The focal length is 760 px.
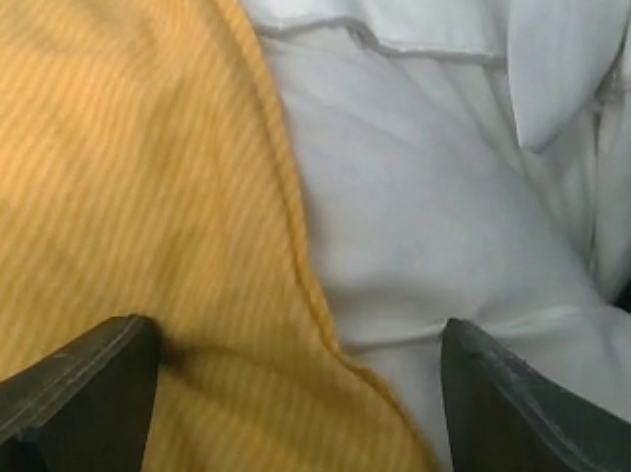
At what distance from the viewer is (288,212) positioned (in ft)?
0.45

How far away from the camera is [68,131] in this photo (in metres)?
0.14

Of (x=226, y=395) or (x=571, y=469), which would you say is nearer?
(x=571, y=469)

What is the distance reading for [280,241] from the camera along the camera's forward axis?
134 mm

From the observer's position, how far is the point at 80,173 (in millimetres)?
136

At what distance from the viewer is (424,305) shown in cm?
14.2

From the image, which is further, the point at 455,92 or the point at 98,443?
the point at 455,92

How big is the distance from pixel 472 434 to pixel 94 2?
11.0 centimetres

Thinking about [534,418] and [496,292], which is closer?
[534,418]

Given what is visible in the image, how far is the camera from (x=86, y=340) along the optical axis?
123mm

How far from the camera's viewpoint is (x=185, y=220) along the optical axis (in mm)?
139

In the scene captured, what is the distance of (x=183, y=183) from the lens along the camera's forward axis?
14.0 centimetres

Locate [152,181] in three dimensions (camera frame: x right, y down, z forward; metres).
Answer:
(-0.030, -0.010, 0.140)

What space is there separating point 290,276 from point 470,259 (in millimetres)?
36

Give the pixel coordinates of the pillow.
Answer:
[447, 201]

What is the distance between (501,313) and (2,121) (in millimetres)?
102

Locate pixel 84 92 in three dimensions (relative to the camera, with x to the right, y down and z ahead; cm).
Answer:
(-4.3, -2.7, 14.1)
